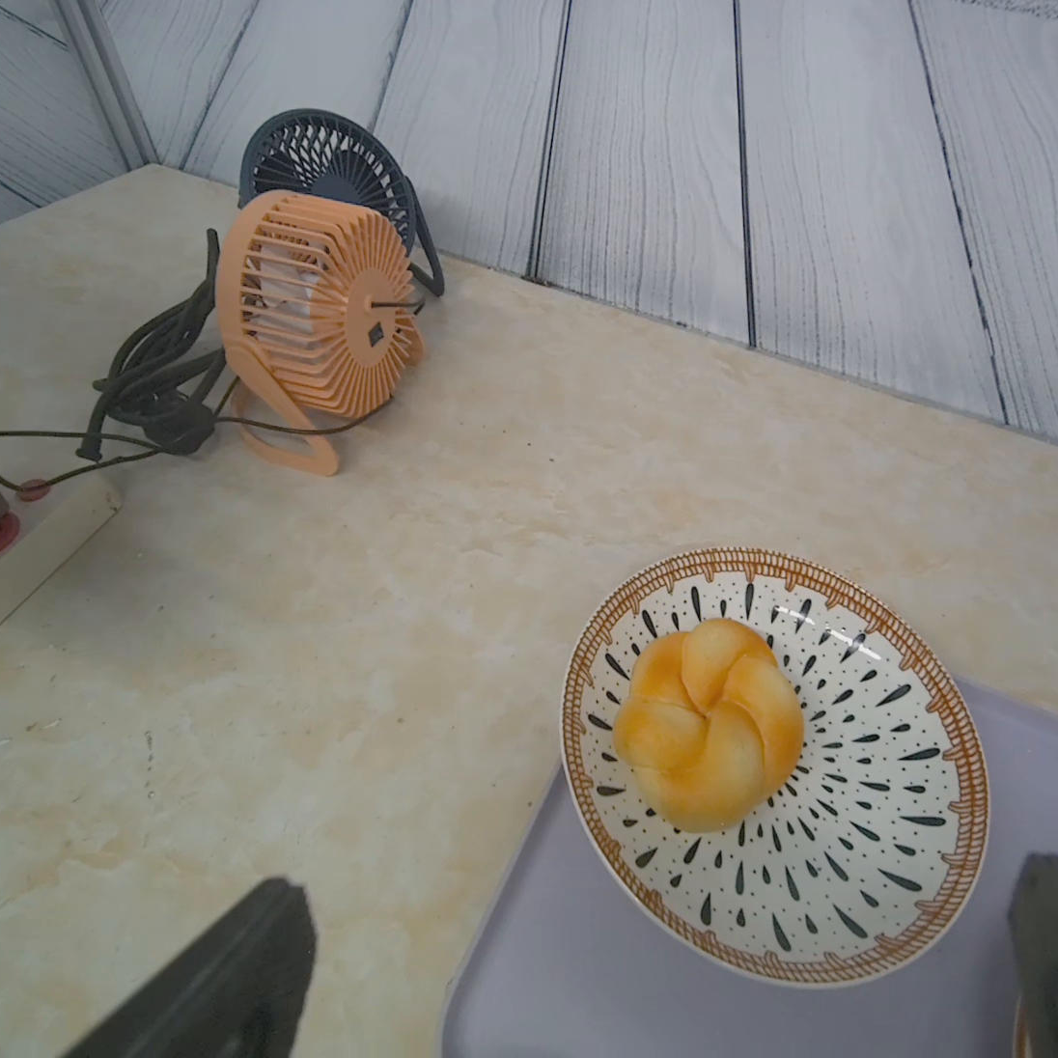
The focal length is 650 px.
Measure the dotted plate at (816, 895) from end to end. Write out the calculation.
True size: about 18.9 cm
Edge pixels: (641, 906), (907, 626)
Size in the image = sqrt((907 - 641)^2 + (906 - 626)^2) = 386 px
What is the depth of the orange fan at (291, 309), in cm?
40.5
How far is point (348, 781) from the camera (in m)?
0.311
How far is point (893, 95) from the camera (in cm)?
45.7
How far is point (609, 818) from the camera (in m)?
0.287
